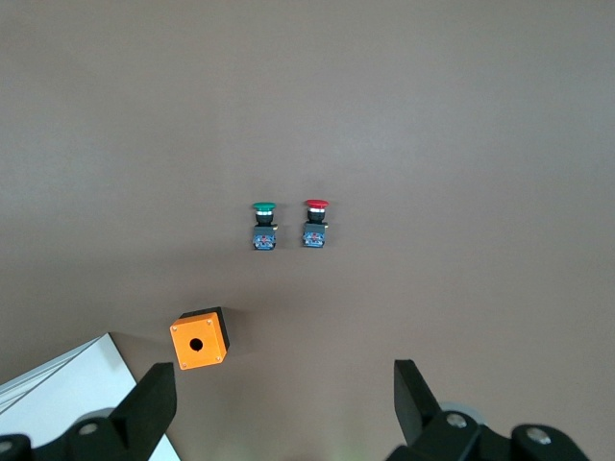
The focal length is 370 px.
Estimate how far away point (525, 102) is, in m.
0.62
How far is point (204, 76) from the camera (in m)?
0.62
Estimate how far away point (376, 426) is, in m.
0.70
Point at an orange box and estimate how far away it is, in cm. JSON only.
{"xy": [199, 335], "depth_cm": 61.0}
